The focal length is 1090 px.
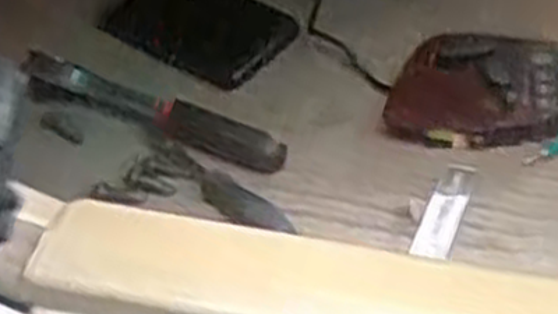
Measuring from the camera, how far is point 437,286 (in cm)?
52.8

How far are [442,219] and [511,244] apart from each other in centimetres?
4.5

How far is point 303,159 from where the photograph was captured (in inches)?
29.01

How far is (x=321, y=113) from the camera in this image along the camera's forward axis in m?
0.760

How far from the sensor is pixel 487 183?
69.6 centimetres

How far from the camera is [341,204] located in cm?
70.0

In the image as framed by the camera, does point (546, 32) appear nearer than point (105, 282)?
No

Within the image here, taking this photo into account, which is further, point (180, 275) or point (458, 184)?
point (458, 184)

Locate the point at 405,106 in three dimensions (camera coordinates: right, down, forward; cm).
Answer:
(8.6, -3.4, 73.7)

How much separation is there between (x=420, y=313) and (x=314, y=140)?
249 mm

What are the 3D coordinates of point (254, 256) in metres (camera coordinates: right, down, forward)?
(-0.012, 0.050, 0.556)

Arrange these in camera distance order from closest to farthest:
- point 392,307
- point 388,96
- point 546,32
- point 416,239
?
point 392,307 → point 416,239 → point 388,96 → point 546,32

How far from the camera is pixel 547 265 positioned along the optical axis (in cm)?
66.2

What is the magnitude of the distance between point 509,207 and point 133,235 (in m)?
0.248

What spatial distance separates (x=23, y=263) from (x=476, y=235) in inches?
10.82

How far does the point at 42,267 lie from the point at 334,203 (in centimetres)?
21.0

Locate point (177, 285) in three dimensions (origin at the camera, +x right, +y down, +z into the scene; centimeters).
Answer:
(-5.0, 6.3, 54.7)

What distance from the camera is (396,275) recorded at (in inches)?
20.93

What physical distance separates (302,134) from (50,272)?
24.2cm

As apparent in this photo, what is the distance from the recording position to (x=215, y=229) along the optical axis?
0.574 m

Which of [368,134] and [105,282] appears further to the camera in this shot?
[368,134]

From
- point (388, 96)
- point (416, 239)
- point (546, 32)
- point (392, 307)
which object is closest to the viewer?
point (392, 307)

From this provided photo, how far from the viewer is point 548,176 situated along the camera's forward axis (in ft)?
2.285
